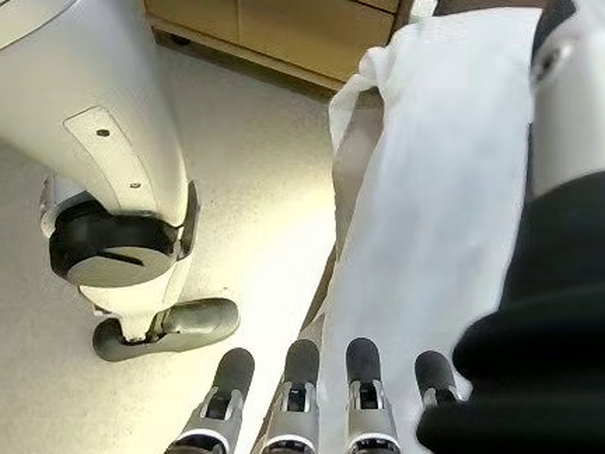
**Which of the two, point (172,41) or point (88,336), is further from the camera?**
point (172,41)

**Give me the range from the camera to point (220,313). Report lengths in meters. Just the number.**
0.509

**is point (171,32) further away than 0.32 meters from cam**
Yes.

**Please tell me the depth of point (135,358) as seen from the camera. Report lengths in meters. Just the number.**
0.479

